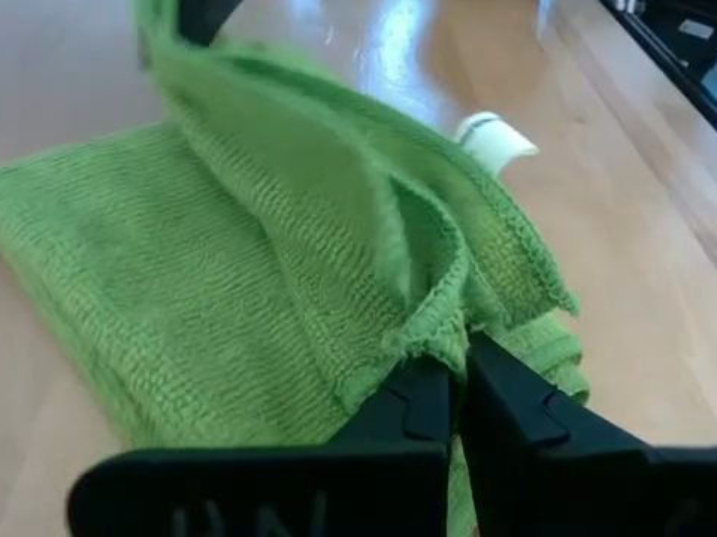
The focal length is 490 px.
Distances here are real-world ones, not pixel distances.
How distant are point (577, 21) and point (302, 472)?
46.3 centimetres

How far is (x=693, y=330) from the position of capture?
16.1cm

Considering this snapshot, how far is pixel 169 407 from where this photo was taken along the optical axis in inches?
4.14

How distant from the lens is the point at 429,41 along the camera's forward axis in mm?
289

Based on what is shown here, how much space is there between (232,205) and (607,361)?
125 millimetres

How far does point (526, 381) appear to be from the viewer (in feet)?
0.25

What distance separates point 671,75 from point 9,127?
428 millimetres

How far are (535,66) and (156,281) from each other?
0.27 m

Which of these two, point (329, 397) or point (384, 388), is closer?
point (384, 388)

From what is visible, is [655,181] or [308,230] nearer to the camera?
[308,230]

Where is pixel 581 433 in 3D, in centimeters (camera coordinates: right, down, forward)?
(2.9, 2.1, 5.9)

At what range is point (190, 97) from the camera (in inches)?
5.67

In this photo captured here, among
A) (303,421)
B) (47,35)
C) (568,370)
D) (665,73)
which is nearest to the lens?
(303,421)

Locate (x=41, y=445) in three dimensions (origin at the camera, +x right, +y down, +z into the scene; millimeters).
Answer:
(-61, 34, 99)

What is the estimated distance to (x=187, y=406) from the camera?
10.7 cm

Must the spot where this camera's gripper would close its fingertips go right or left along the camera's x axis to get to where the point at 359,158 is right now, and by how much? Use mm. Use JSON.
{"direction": "left", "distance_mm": 20}

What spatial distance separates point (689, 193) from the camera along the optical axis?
0.23m

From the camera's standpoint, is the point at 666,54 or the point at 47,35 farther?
the point at 666,54

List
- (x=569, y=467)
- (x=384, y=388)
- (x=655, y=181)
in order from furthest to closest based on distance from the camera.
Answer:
(x=655, y=181), (x=384, y=388), (x=569, y=467)

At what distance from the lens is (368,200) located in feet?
0.39

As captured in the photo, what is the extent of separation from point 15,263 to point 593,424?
13.0 centimetres

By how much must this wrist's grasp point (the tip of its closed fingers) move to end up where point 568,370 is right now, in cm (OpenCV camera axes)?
(3.9, 0.9, 2.4)

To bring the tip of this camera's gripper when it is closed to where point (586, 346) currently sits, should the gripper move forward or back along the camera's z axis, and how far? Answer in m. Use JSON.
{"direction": "forward", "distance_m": 0.038}

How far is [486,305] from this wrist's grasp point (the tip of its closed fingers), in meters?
0.01

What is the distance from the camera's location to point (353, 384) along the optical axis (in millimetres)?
110

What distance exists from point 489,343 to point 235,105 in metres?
0.10

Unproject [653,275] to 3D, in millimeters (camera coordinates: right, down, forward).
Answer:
(116, 3, 179)
